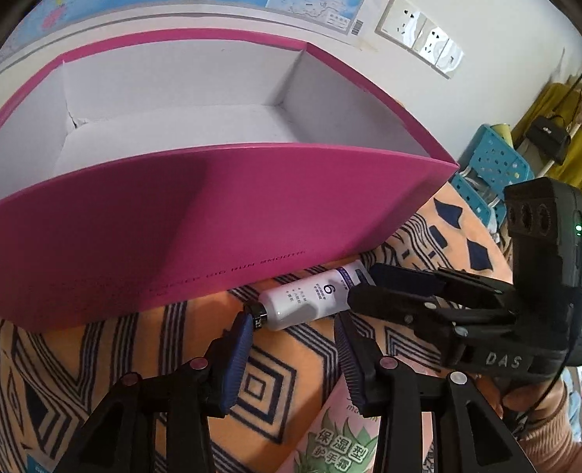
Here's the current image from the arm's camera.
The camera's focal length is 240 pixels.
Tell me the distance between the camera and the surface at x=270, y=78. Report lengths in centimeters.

24.8 cm

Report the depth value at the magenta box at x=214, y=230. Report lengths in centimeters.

8.3 cm

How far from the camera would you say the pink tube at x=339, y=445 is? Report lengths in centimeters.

7.9 cm

